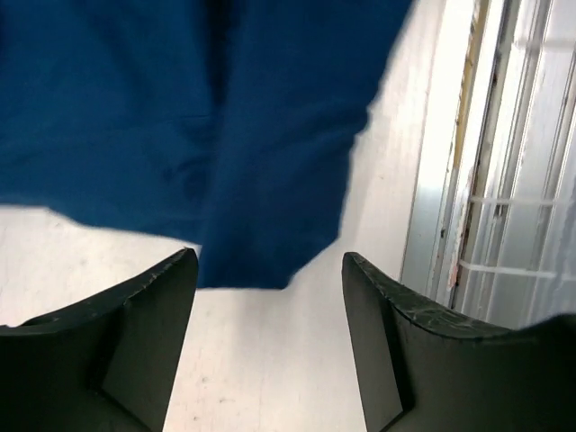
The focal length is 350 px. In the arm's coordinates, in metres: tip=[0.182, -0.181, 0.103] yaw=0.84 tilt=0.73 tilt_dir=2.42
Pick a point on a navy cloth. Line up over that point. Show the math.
Navy cloth: at (199, 121)
Spot straight below the gripper: (274, 229)
Offset right in the picture ≈ -0.045 m
Offset up in the picture ≈ 0.063 m
Picture right, in the arm's axes = (cos(yaw), sin(yaw)) = (cos(0.84), sin(0.84)) = (0.667, 0.745)
Picture up, in the arm's axes = (-sin(yaw), cos(yaw)) = (-0.745, 0.667)
Move = offset right * picture right + offset up * picture up = -0.045 * (0.667, 0.745) + 0.063 * (-0.745, 0.667) = (-0.077, 0.008) m
Goal = tip + move = (0.182, -0.181) + (-0.077, 0.008) = (0.105, -0.173) m
Length of the move = sqrt((-0.077)^2 + 0.008^2) = 0.077 m
Lined up before the move (within 0.02 m)? 0.077 >= 0.02, so no
